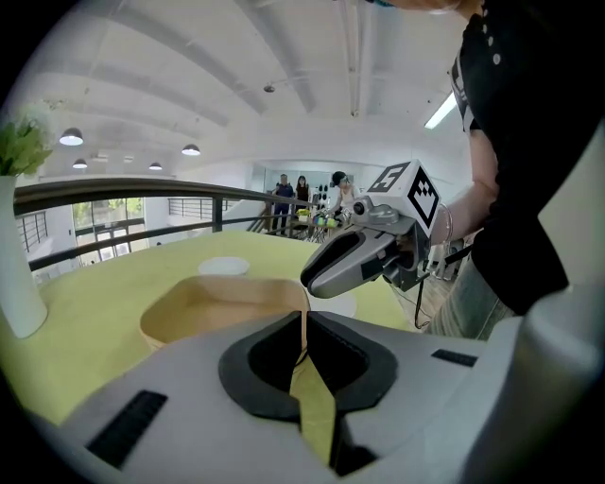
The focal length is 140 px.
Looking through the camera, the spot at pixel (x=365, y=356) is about 0.05m away.
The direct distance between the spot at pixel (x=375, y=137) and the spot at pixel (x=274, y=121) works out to 2.81m.
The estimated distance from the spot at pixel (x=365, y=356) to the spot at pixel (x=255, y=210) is 3.89m.
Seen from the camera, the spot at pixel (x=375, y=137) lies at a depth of 2.84m.
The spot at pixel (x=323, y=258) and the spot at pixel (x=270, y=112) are 4.93m apart.
